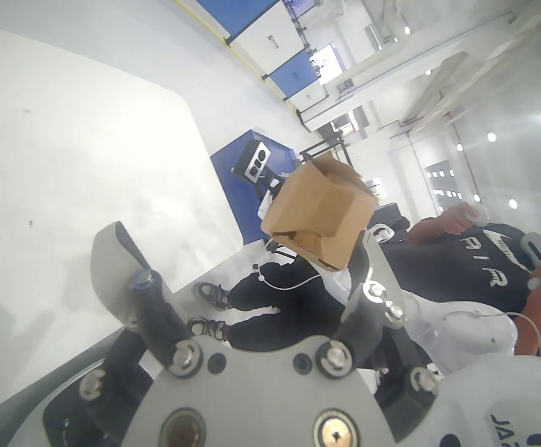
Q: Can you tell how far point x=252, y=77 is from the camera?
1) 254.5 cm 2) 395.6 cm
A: 2
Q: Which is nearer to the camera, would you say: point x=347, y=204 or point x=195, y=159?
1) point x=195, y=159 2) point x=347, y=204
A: 2
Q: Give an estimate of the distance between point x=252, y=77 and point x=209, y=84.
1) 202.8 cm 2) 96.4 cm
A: 1
